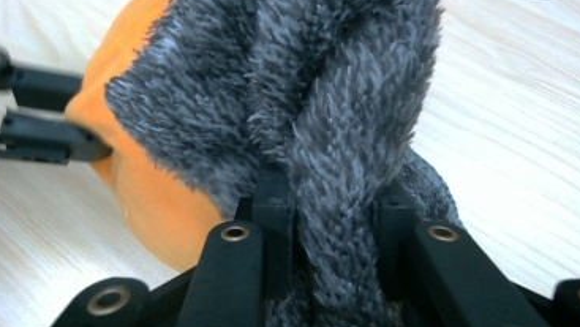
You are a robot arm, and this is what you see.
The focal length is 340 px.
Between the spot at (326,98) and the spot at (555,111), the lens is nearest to the spot at (326,98).
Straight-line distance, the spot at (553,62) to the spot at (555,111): 4.1 cm.
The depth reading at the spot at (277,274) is 7.5 cm.
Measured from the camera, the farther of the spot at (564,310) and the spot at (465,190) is the spot at (465,190).
